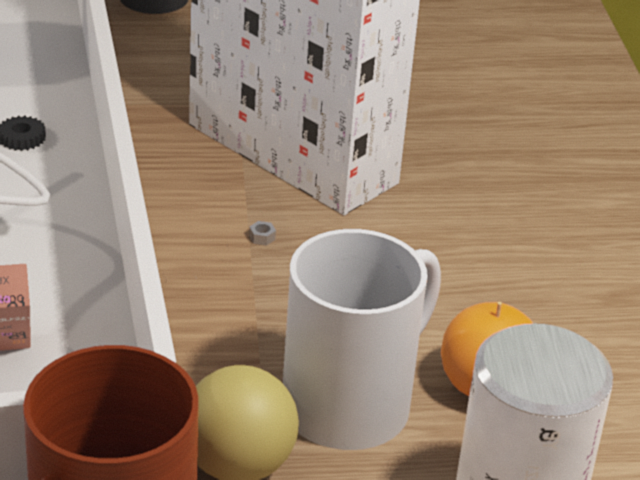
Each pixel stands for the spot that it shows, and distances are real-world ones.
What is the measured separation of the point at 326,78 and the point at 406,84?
0.064m

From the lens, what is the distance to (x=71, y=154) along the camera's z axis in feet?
3.900

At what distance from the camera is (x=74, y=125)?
1.220 m

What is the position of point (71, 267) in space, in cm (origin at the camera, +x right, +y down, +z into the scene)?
(-16.6, 1.8, 108.2)

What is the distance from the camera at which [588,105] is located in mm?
1296

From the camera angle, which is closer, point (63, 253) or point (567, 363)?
point (567, 363)

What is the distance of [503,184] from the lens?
1199 mm

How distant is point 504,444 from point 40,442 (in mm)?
245

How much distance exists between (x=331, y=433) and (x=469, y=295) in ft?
0.589

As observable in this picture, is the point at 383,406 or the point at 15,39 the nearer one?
the point at 383,406

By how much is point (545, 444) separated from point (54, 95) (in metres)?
0.557

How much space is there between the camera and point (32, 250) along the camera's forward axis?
43.07 inches

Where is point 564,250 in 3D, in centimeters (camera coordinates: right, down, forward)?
(17.1, 0.7, 113.8)

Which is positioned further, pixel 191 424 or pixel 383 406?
pixel 383 406

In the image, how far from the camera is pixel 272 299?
1074 millimetres

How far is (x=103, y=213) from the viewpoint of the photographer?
3.716ft

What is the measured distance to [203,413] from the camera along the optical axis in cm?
90.1

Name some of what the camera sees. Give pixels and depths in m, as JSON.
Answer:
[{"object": "gear", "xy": [22, 133], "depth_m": 1.190}, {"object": "mug", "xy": [352, 349], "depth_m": 0.917}]
